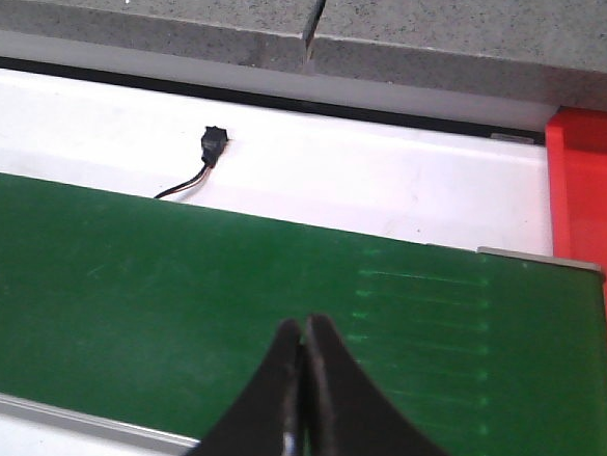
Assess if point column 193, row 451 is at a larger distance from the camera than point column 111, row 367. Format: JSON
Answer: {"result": false}
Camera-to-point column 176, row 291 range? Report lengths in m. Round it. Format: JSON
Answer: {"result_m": 0.32}
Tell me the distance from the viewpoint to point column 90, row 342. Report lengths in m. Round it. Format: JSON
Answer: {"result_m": 0.30}
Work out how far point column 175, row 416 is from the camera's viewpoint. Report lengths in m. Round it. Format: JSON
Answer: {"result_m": 0.28}
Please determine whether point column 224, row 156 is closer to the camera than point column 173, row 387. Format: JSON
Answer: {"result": false}
